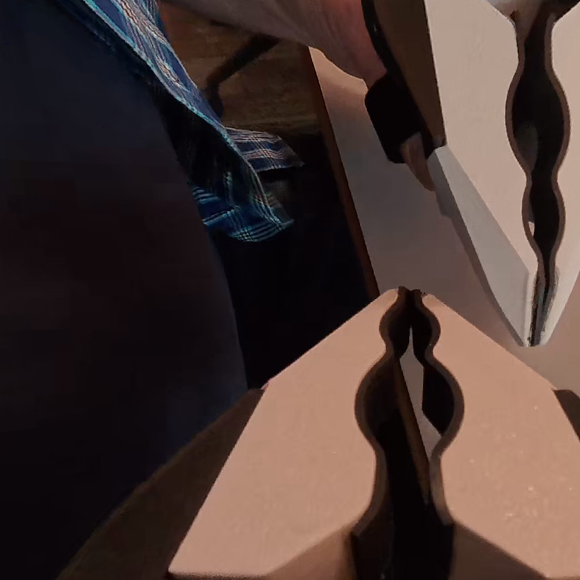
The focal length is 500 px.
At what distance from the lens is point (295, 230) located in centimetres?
25.4

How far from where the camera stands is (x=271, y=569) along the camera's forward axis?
0.063m

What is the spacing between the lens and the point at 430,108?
0.135 metres

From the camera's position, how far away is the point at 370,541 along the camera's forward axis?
67mm

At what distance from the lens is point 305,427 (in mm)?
86

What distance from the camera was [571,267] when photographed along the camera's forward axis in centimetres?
13.5

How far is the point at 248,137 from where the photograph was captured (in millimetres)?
313

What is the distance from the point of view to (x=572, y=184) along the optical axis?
133mm
